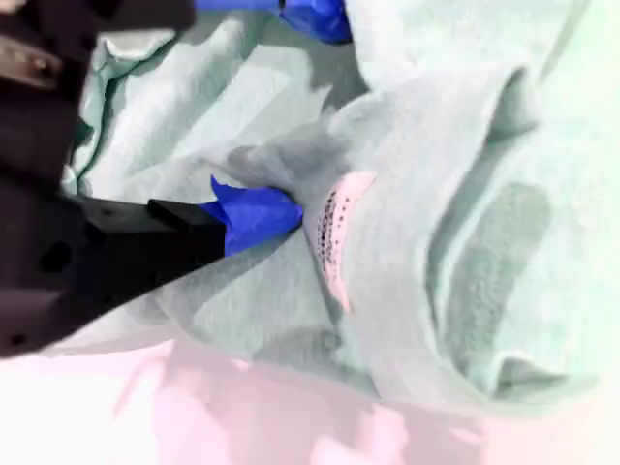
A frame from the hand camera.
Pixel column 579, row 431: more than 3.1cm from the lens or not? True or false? true
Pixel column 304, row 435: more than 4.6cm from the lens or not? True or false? true
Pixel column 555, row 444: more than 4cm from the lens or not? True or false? true
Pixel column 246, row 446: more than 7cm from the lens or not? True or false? true
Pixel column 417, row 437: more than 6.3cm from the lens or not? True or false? true
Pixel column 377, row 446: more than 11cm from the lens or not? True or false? false
